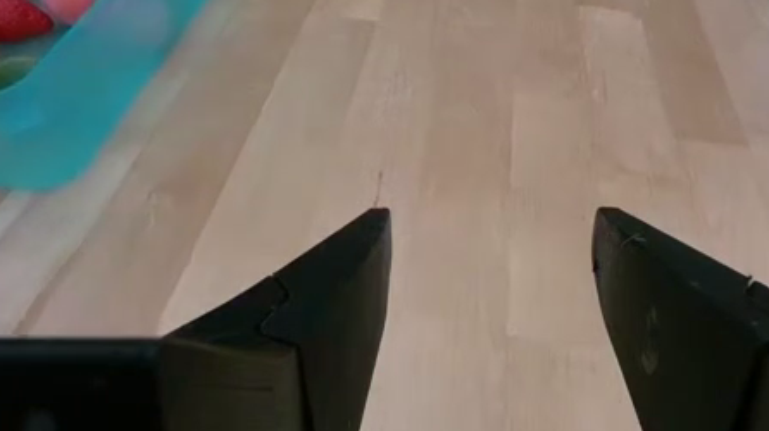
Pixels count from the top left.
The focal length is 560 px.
lateral correction for the tupperware at pixel (x=121, y=66) = Left.
the tupperware at pixel (x=121, y=66) along-axis offset from the jaw tips = 18 centimetres.
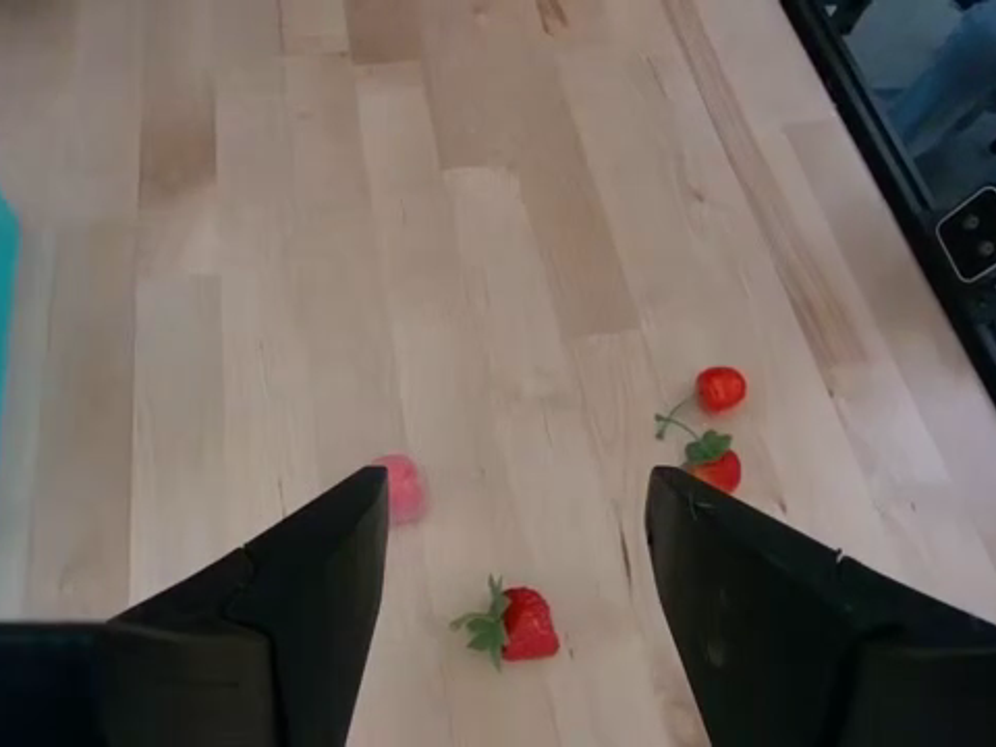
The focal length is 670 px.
the strawberry at pixel (x=521, y=621) along-axis offset from the jaw tips = 14 centimetres.
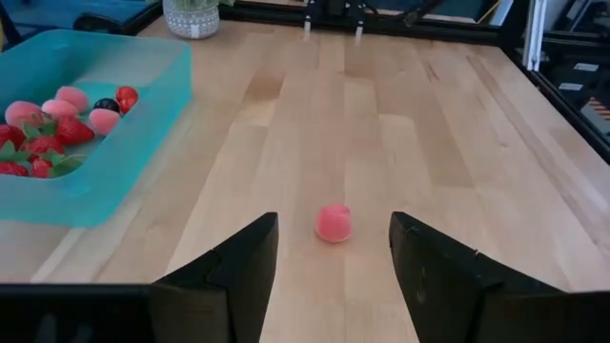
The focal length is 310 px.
the pink berry along-axis offset from the jaw tips = 13 centimetres.
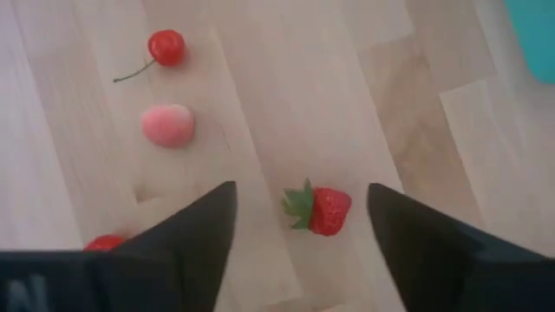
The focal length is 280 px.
the strawberry at pixel (x=320, y=209) along-axis offset from the jaw tips = 6 centimetres.
